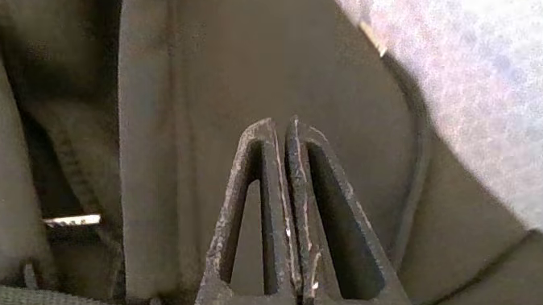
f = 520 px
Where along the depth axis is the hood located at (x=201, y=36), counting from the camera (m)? 0.197
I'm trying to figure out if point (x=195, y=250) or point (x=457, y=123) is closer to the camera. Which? point (x=195, y=250)
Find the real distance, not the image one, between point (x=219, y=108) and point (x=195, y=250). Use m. 0.052
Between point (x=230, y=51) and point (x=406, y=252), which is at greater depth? point (x=230, y=51)
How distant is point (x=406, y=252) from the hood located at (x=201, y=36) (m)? 0.107
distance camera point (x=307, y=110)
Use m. 0.186
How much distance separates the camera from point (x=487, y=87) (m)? 0.206
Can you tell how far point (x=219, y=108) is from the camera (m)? 0.187
